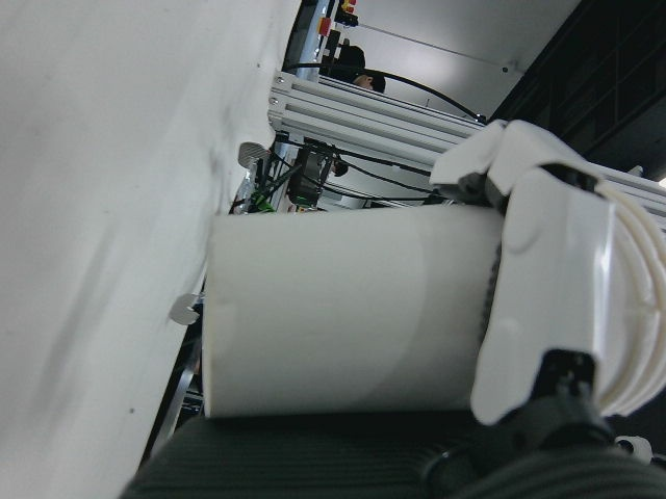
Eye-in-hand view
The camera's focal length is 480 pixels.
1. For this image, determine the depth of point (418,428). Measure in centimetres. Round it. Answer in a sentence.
From the lens, point (418,428) is about 10 centimetres away.
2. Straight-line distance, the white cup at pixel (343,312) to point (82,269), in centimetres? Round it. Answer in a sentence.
The vector from the white cup at pixel (343,312) to point (82,269) has a length of 16 centimetres.
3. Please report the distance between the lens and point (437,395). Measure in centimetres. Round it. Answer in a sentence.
In this image, the depth of point (437,395) is roughly 10 centimetres.
